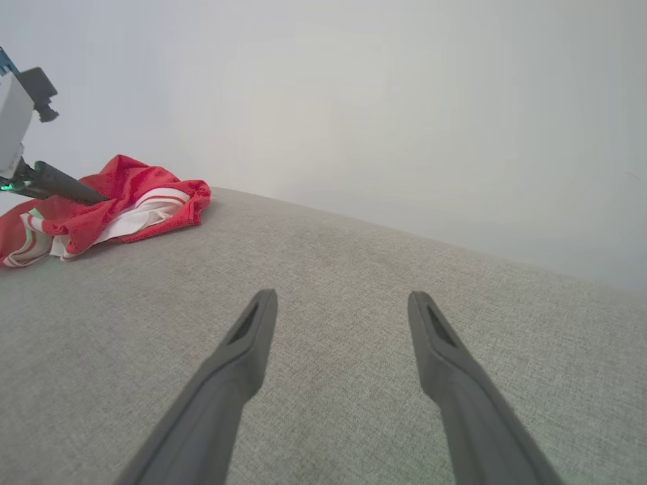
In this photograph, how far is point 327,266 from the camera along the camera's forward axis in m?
0.266

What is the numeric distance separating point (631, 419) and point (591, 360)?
34 millimetres

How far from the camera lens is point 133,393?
0.186 meters

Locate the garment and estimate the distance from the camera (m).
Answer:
[131, 196], 0.364 m

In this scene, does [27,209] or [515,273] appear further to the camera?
[27,209]

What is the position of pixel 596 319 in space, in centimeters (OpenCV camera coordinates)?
(16.7, 4.7, 19.5)

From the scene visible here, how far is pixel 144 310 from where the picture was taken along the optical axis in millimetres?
245

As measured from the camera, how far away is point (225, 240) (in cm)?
31.9

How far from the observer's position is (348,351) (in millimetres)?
192

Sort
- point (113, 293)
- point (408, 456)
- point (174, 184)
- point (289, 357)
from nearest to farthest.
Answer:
point (408, 456) → point (289, 357) → point (113, 293) → point (174, 184)

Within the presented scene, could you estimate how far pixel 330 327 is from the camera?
21.0 cm

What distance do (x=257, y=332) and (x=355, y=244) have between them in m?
0.213

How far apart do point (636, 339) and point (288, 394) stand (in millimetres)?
198

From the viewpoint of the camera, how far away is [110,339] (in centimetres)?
22.4

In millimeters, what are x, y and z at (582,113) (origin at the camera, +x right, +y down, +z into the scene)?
(254, -127, 311)

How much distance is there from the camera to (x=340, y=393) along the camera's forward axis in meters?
0.171

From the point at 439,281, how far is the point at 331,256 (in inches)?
3.49

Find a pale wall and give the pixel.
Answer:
[446,102]

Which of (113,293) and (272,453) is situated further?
(113,293)
